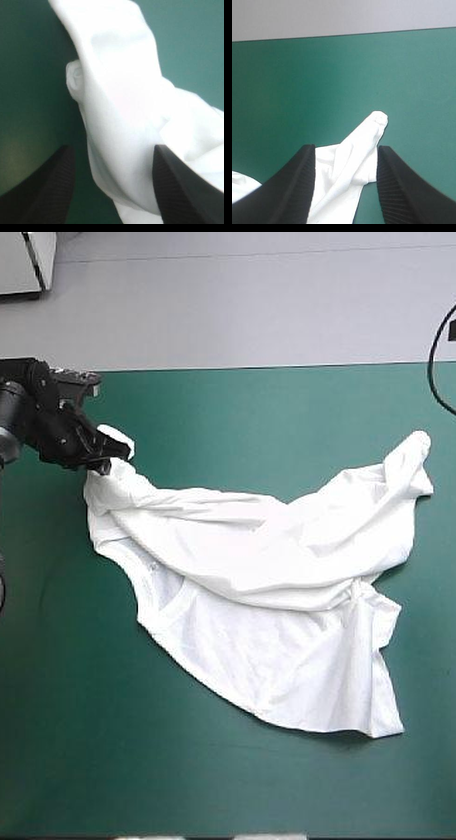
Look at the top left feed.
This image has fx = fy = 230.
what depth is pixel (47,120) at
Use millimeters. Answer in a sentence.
Pixel (47,120) is at a depth of 175 millimeters.
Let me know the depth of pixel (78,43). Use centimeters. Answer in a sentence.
Relative to the camera, pixel (78,43) sits at a depth of 12.4 centimeters.
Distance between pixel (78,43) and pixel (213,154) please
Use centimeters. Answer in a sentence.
The estimated distance from pixel (213,154) to pixel (78,43) is 11.4 centimeters.
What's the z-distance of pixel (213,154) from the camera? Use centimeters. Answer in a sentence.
Relative to the camera, pixel (213,154) sits at a depth of 15.8 centimeters.
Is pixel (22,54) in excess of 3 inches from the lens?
yes
